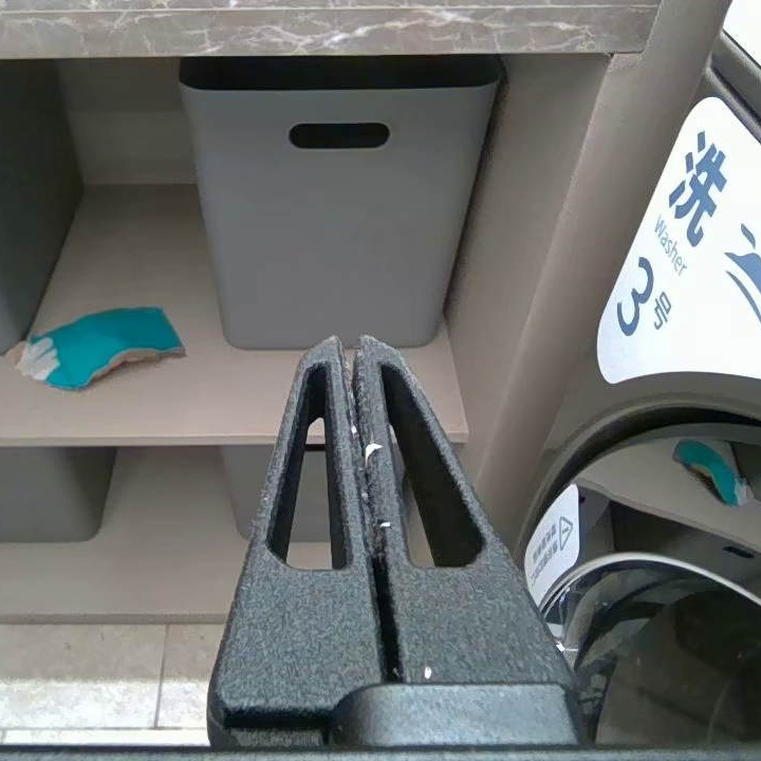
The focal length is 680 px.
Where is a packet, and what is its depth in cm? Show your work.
Pixel: (101, 347)
Edges: (22, 373), (171, 322)
Size in pixels = √((171 - 22)² + (373 - 322)²) = 157 px
Physical size ≈ 16.9 cm
Depth = focal length × physical size / size in pixels = 680 × 16.9 / 157 = 73.2 cm
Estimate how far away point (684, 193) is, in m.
0.284
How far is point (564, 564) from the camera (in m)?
0.409
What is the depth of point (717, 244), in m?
0.264
